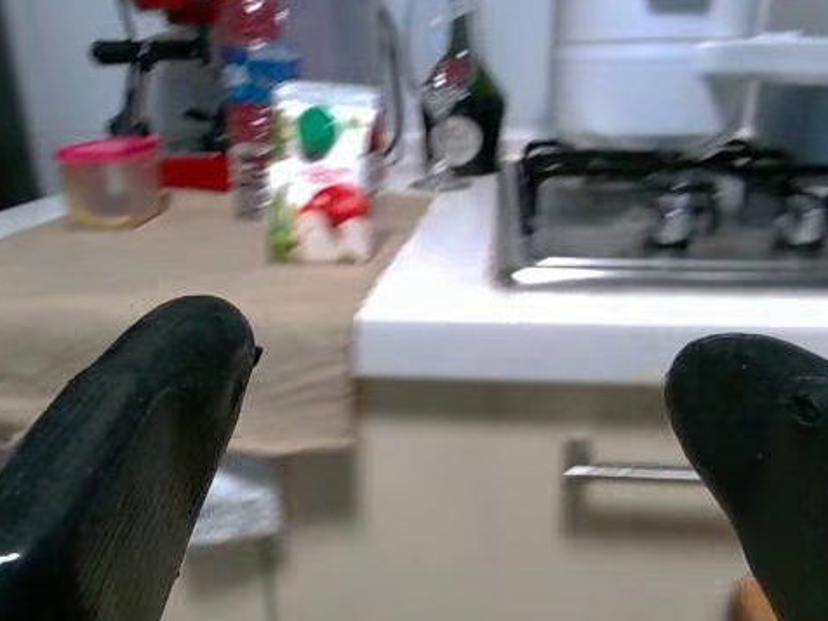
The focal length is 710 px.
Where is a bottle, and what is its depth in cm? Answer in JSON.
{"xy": [256, 60], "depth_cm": 54.8}
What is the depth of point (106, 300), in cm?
41.1
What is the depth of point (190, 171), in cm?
72.8
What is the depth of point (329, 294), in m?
0.401
